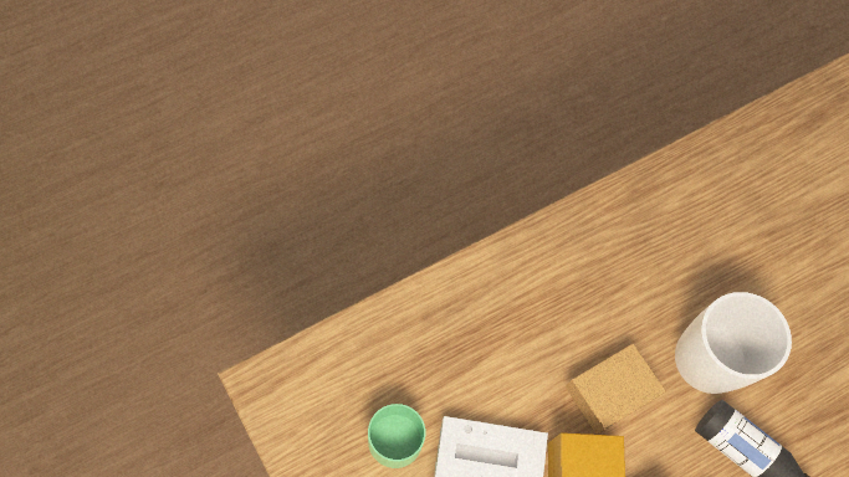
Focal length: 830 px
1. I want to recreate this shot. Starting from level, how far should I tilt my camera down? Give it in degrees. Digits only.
66
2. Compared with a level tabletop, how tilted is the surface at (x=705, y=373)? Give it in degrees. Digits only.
88
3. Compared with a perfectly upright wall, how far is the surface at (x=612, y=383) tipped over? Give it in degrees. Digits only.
90
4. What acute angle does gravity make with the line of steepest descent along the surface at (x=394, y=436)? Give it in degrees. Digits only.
90
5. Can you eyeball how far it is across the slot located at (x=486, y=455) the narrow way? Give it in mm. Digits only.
15
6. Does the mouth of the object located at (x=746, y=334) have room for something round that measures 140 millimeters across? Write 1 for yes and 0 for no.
0
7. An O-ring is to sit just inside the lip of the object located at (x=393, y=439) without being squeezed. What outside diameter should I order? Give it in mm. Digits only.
55
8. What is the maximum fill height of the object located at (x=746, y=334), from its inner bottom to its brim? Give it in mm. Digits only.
88
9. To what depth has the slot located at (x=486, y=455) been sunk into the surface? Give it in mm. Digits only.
19
